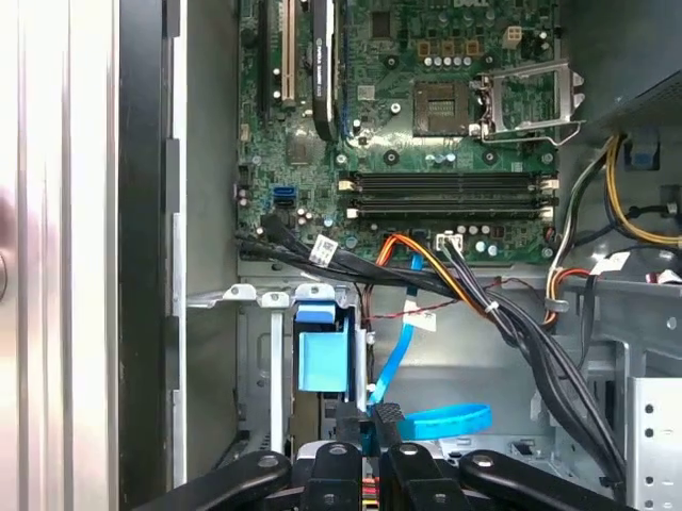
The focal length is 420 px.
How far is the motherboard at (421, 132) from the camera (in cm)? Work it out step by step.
Actual size: about 23.5 cm
Endpoints: (239, 132), (552, 132)
Size in the image = 552 - 239 = 313 px
Depth = focal length * actual size / size in the image = 420 * 23.5 / 313 = 31.5 cm
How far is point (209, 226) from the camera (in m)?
0.261
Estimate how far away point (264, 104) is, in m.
0.328
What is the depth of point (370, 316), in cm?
27.6
